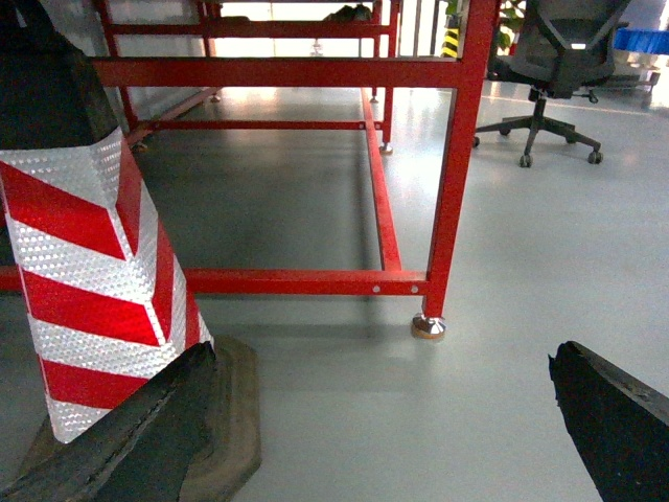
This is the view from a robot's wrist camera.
Q1. Range to the office chair near (549, 63) (cm)? Return JSON.
A1. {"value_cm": 182.1}

Q2. Check whether the distance from the camera to the spot at pixel (395, 259) exceeds 200 cm. Return JSON.
A2. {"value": false}

Q3. How far does the camera sit from the spot at pixel (627, 468) (cm)? Return JSON.
A3. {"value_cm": 7.7}

Q4. In the actual world, the office chair near (549, 63) is how far from the spot at pixel (557, 70) (cm)? Return JSON.
A4. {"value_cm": 7.5}

Q5. Which sits closer to the camera, the spot at pixel (263, 351) or the spot at pixel (532, 36), in this frame? Return JSON.
A5. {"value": "spot at pixel (263, 351)"}

